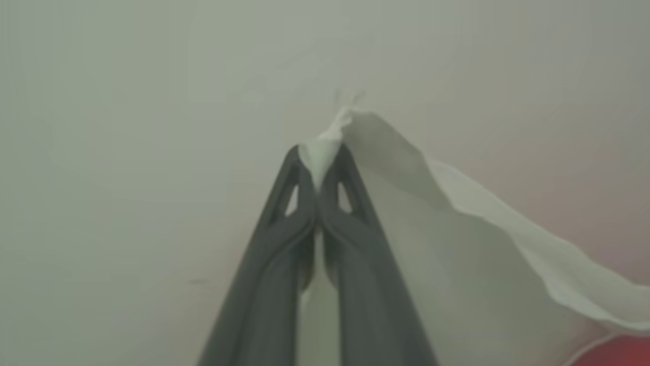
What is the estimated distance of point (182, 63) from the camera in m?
0.249

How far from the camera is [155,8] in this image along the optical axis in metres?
0.238

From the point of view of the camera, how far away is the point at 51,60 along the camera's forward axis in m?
0.235

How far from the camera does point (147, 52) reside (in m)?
0.245

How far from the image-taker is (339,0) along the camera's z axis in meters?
0.255

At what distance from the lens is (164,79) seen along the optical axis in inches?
9.81

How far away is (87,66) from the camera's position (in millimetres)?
240

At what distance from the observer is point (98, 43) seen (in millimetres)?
237

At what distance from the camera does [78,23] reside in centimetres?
23.2
